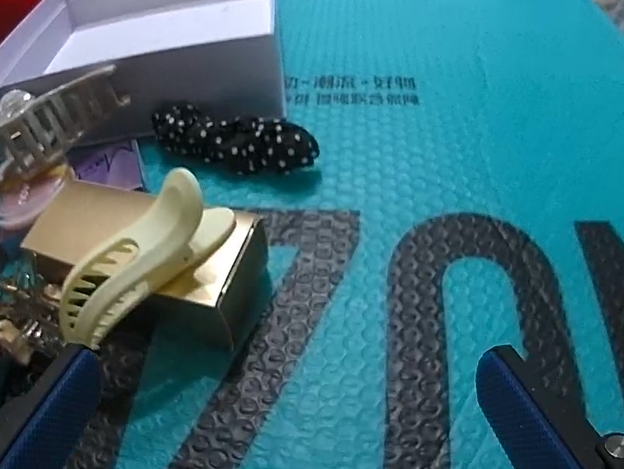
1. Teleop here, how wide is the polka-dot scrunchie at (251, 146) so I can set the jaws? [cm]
approx. 2.7cm
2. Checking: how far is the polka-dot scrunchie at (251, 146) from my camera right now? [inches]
approx. 9.0in
